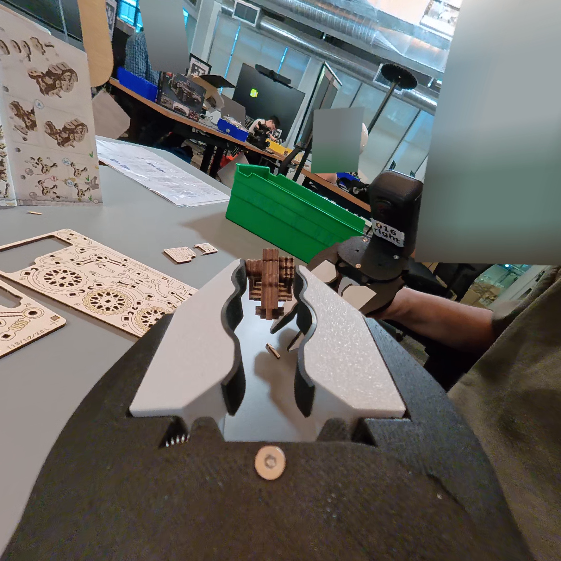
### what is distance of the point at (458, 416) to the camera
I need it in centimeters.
Approximately 6.3 cm.

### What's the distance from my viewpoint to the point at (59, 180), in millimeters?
Approximately 289 mm.

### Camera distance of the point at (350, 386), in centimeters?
Approximately 6.8 cm.

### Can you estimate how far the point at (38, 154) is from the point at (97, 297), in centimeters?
Approximately 18.9 cm.

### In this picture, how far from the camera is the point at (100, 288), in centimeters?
Approximately 21.7 cm.

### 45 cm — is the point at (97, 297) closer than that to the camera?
Yes.

